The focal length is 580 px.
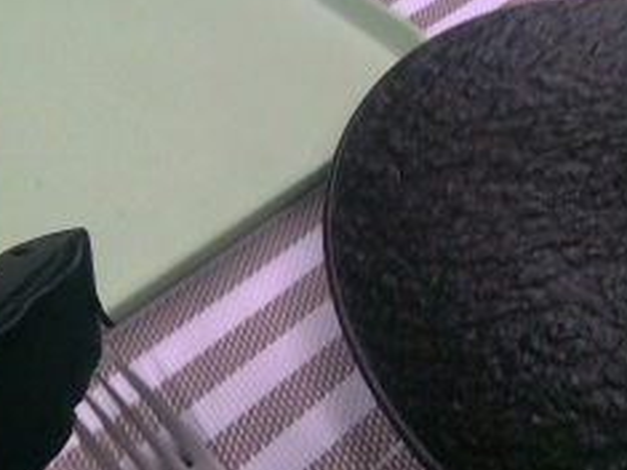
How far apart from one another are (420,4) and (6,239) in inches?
7.74

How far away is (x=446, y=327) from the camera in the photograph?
16.1 cm

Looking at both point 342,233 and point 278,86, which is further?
point 278,86

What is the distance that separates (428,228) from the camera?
0.586 ft

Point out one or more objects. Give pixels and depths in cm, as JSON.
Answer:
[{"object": "plate", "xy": [601, 214], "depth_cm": 18.6}]

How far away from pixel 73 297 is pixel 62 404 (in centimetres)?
1.4

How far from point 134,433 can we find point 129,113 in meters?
0.124

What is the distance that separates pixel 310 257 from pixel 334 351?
0.033m

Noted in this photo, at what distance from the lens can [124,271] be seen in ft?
0.619

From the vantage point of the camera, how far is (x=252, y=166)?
211mm

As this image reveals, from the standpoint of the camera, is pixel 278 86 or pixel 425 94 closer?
pixel 425 94

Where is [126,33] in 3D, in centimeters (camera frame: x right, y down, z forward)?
(-8.3, -8.9, 25.3)

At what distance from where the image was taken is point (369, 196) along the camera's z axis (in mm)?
179

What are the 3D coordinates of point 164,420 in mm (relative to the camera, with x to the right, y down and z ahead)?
(-42, 52, 164)

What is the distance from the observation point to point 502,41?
8.44 inches

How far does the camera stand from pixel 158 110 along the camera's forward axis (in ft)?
0.746

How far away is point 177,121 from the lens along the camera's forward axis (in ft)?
0.736

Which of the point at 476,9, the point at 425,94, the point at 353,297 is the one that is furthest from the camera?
the point at 476,9
